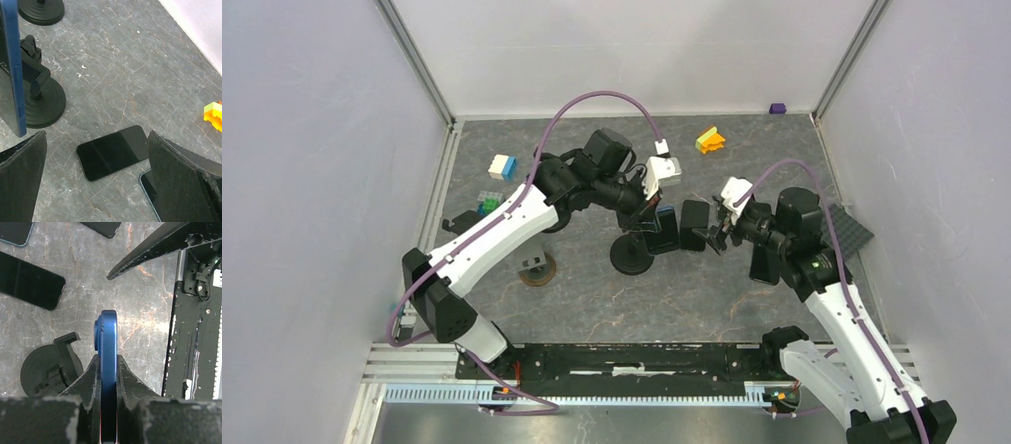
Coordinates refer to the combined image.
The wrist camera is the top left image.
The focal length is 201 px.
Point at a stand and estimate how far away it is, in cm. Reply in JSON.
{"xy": [42, 99], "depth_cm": 38.2}
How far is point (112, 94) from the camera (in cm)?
44.3
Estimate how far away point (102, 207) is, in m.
0.350
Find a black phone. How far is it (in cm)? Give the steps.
Pixel: (114, 151)
Endpoints: (107, 134), (120, 169)
Size in pixels = sqrt((120 - 107)**2 + (169 - 134)**2) = 37 px
Physical size ~ 7.1 cm
Depth = focal length * physical size / size in pixels = 201 * 7.1 / 37 = 38.6 cm
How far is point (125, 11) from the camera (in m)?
0.558
